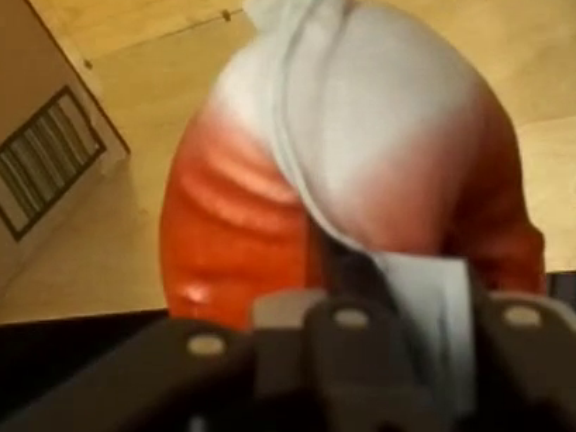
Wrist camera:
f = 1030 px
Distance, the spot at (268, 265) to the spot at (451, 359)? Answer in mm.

32 millimetres.

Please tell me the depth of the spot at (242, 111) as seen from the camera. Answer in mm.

162 millimetres.

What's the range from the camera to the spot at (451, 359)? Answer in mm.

142 millimetres.

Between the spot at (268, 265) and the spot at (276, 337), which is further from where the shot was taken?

The spot at (268, 265).

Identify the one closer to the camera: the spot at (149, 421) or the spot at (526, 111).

The spot at (149, 421).

